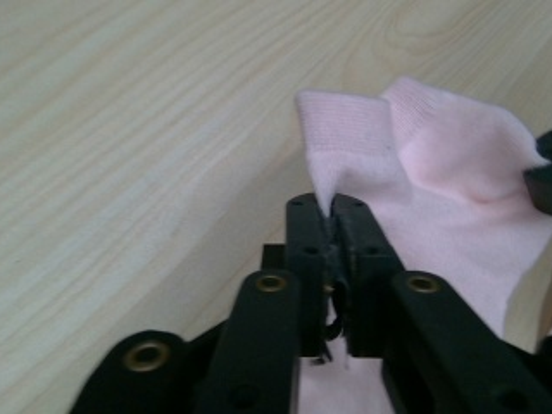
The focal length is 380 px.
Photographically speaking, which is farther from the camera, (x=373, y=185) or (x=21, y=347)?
(x=21, y=347)

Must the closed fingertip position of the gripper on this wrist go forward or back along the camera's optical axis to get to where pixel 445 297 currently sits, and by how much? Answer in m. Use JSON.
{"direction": "back", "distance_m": 0.047}

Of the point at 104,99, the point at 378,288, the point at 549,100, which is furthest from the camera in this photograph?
the point at 549,100

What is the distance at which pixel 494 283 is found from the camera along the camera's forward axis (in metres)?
0.099

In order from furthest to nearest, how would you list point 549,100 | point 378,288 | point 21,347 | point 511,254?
1. point 549,100
2. point 21,347
3. point 511,254
4. point 378,288

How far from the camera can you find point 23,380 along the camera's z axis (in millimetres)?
127

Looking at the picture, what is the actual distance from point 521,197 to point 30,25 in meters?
0.223

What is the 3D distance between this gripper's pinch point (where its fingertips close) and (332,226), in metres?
0.017

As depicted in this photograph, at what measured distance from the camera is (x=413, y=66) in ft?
0.667

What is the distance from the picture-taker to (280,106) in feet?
0.598

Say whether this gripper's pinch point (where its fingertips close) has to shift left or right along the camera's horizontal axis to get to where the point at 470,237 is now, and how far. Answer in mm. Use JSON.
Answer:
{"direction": "right", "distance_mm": 41}

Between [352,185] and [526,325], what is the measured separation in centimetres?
11.4

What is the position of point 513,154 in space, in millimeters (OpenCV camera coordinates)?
(68, -15, 104)

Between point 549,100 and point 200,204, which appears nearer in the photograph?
point 200,204

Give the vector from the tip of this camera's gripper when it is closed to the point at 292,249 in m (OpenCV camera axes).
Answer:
(-0.011, 0.001, -0.033)

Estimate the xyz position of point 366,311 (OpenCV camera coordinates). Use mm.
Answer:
(19, 22, 77)

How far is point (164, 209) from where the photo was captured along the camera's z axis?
0.509ft

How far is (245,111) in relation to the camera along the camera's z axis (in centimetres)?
17.9

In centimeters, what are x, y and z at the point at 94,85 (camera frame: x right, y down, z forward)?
(-8.3, -5.6, 17.4)

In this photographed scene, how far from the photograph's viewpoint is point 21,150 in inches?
6.21

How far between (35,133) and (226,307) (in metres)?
0.110

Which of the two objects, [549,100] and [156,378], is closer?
[156,378]

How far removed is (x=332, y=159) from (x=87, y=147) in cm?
11.5

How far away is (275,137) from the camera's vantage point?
0.175 meters

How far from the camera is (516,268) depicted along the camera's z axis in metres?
0.098

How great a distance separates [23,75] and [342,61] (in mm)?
152

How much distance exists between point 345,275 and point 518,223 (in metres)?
0.063
